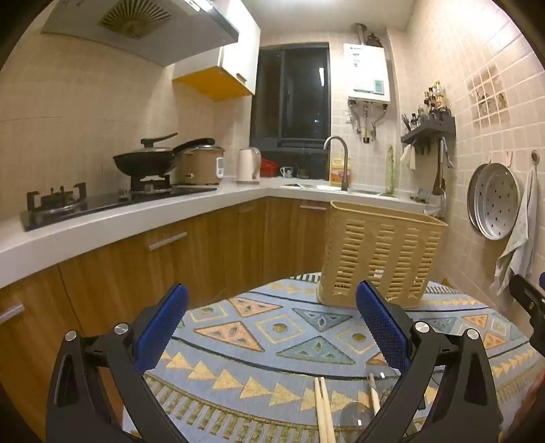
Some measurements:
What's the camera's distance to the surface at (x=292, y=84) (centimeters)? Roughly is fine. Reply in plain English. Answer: The depth of the surface at (x=292, y=84) is 155 cm.
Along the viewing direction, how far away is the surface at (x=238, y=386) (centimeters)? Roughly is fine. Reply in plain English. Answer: The surface at (x=238, y=386) is at a depth of 15 cm.
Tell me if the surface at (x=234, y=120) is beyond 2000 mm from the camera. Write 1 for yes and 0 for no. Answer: 0
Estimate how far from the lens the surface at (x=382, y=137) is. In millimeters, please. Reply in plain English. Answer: Measured from the camera, the surface at (x=382, y=137) is 1382 mm away.
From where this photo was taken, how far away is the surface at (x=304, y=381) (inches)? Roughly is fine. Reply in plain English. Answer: The camera is separated from the surface at (x=304, y=381) by 6 in.
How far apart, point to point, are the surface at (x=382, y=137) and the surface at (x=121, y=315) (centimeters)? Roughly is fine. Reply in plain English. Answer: The direct distance between the surface at (x=382, y=137) and the surface at (x=121, y=315) works out to 183 cm.
